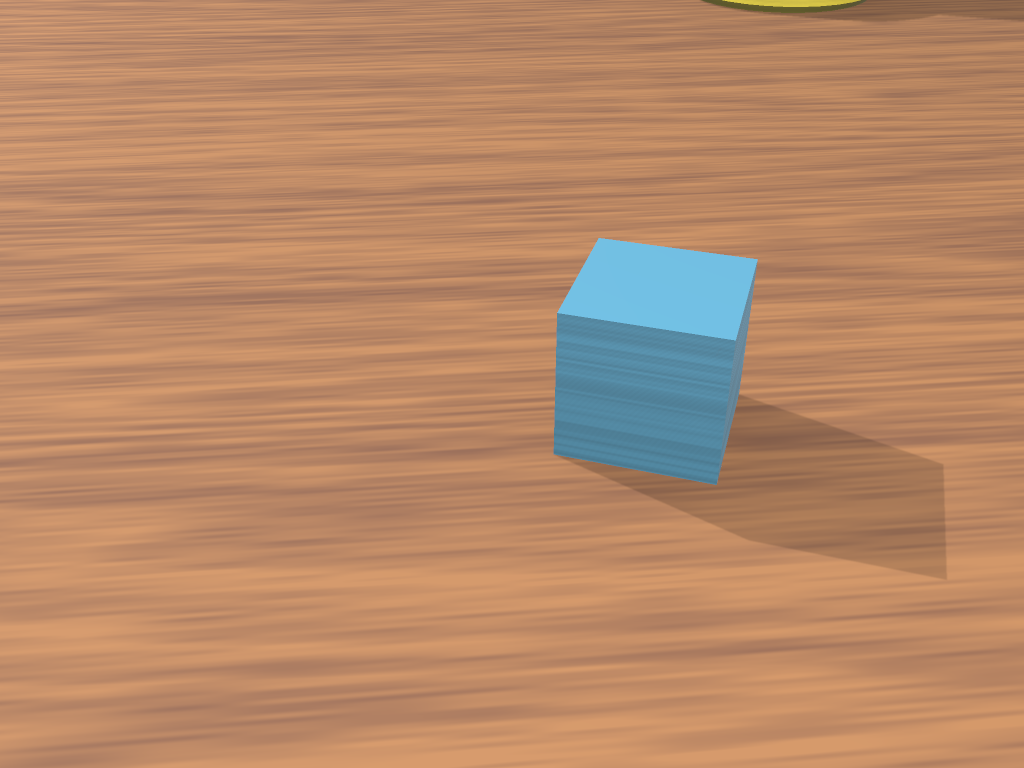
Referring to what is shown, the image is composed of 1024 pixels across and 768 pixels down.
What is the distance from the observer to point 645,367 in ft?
0.729

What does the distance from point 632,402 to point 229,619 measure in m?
0.092

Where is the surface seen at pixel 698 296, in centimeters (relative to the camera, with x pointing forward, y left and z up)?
(22.7, -3.9, 1.8)

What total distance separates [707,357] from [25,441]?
0.506 feet

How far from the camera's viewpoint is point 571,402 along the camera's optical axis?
0.233m

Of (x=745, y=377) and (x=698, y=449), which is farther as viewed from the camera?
(x=745, y=377)

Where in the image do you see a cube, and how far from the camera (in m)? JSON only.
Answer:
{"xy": [652, 358], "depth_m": 0.221}

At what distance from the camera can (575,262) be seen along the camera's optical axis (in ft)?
1.048

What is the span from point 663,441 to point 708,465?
11 millimetres

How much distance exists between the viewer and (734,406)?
0.251 metres

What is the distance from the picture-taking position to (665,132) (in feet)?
1.338

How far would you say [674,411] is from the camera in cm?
22.6

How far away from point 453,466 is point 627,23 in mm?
359

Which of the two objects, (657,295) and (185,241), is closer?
(657,295)

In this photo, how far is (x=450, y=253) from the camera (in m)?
0.324

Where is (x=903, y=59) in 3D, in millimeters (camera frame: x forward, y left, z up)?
(483, -175, 145)

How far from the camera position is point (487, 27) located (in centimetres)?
52.6

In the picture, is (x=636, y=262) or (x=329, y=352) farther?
(x=329, y=352)
